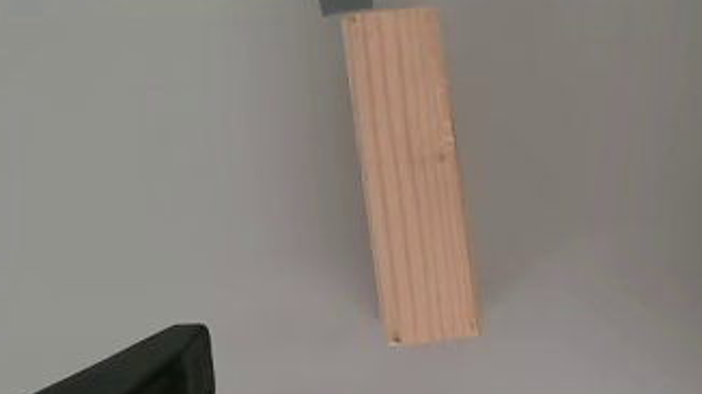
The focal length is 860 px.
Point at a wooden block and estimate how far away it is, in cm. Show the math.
Pixel: (395, 59)
Edges: (388, 12), (434, 341)
Span in pixels = √((434 − 388)² + (341 − 12)²) = 332 px
Physical span ≈ 12.0 cm
Depth = focal length × physical span / span in pixels = 860 × 12.0 / 332 = 31.1 cm
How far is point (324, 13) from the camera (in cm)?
37.0
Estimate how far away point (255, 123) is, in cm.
36.8
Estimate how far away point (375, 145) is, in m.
0.307
